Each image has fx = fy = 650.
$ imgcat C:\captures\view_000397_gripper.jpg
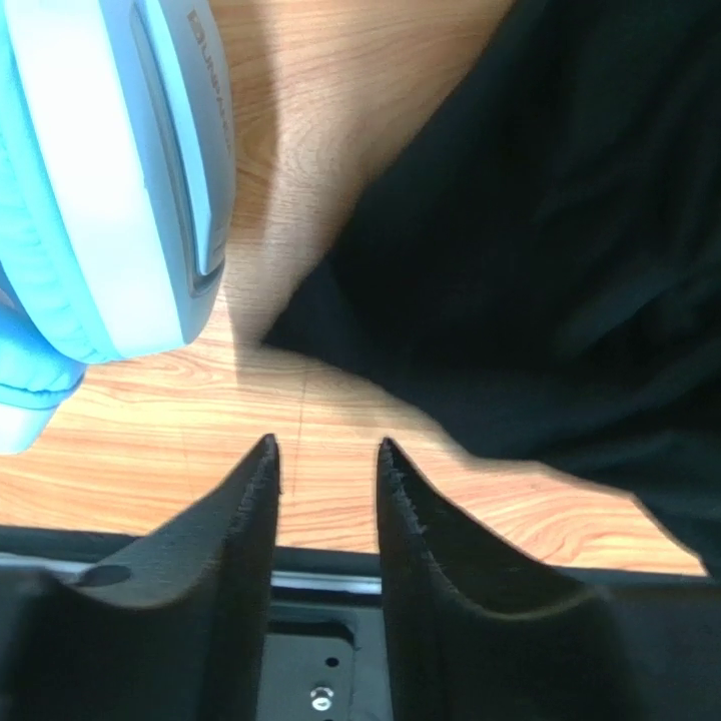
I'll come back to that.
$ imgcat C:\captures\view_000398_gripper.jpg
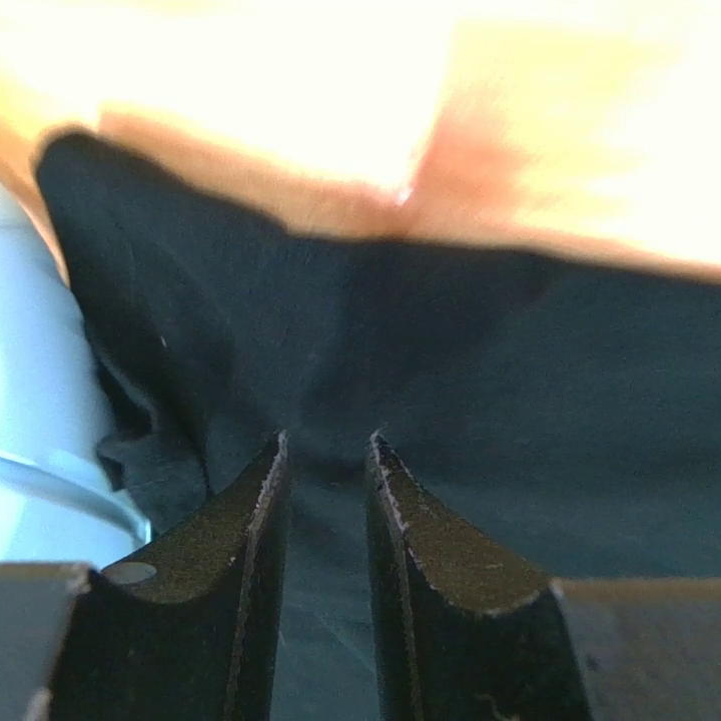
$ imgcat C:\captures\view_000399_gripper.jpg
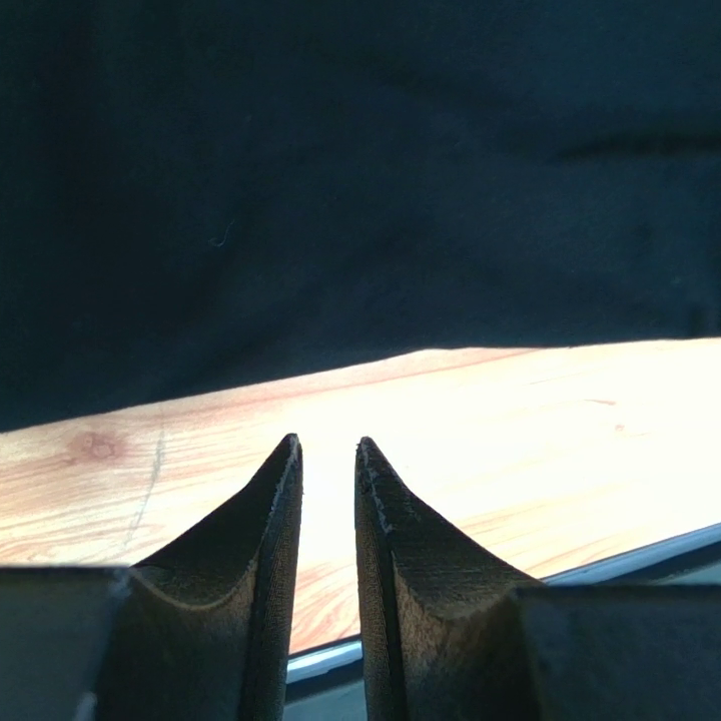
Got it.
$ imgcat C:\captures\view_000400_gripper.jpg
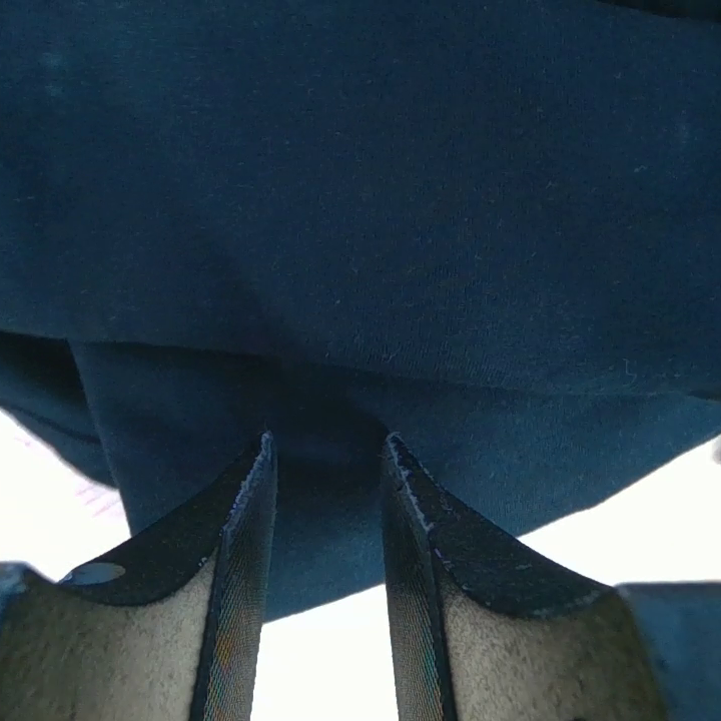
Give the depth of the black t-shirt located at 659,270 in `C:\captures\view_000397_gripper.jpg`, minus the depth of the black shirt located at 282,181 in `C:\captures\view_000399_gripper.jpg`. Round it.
7 cm

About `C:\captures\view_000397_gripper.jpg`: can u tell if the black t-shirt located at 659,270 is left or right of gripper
Right

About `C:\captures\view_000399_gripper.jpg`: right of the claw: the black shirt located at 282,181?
No

